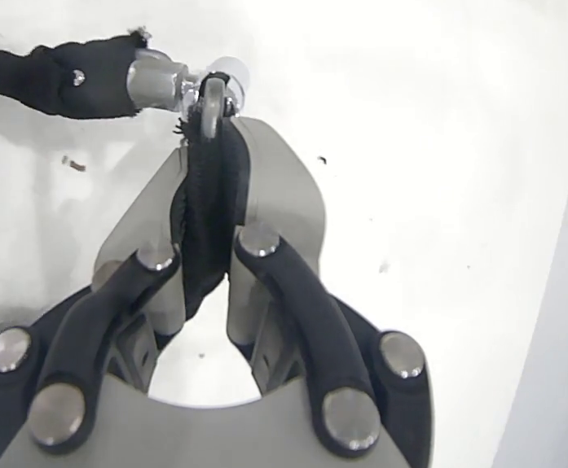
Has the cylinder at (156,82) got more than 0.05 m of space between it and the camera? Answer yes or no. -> yes
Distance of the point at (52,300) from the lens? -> 19.2 cm
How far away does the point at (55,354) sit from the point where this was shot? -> 6.6 cm
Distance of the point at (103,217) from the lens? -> 19.1 cm
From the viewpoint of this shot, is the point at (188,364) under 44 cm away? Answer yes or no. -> yes
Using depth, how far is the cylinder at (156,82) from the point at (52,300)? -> 14.1 cm
